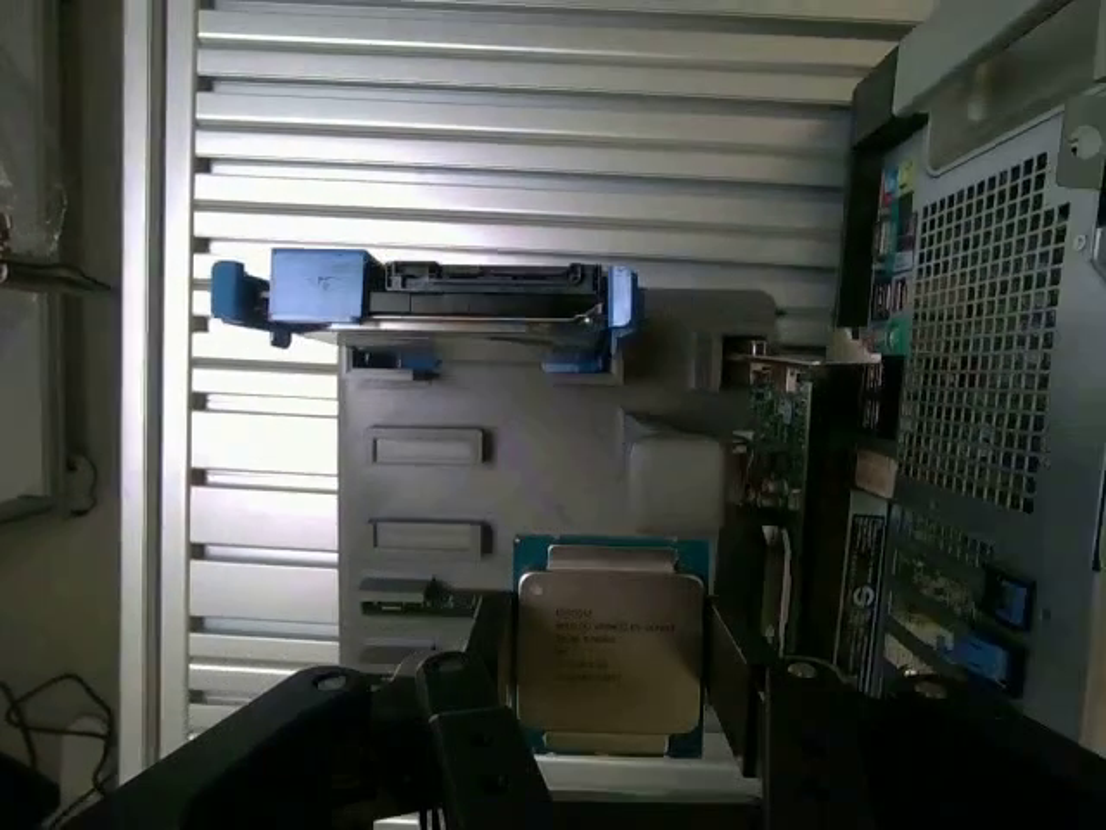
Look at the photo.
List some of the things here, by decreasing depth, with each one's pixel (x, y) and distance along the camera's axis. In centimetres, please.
- black cable: [73, 274], 55.4 cm
- green circuit board: [780, 408], 28.1 cm

